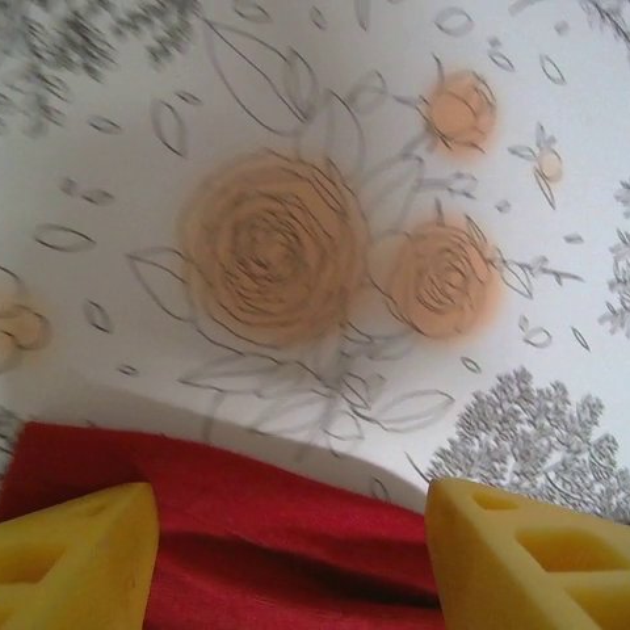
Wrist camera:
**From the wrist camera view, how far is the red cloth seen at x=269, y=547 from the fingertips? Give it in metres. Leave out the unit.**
0.018

